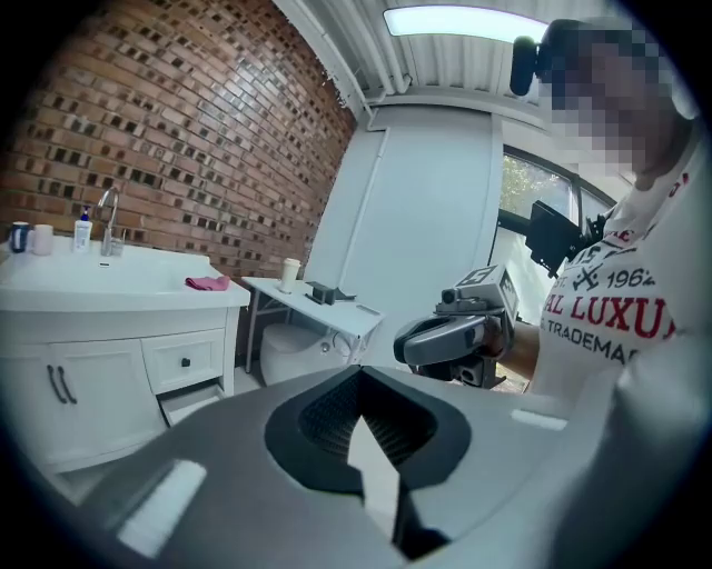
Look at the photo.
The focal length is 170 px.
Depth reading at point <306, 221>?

1422mm

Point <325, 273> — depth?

1504mm

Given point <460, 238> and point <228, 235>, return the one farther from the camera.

point <460, 238>

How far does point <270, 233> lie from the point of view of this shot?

1131mm

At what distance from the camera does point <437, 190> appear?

1204mm

